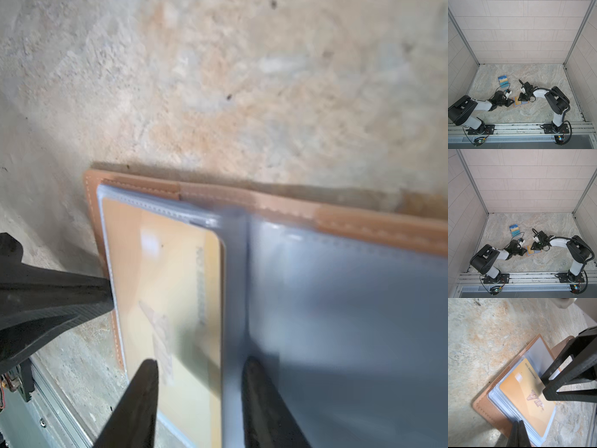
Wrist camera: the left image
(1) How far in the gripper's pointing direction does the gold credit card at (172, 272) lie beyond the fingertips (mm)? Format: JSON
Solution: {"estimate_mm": 15}
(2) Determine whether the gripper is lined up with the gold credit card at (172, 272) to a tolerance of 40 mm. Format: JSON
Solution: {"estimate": true}
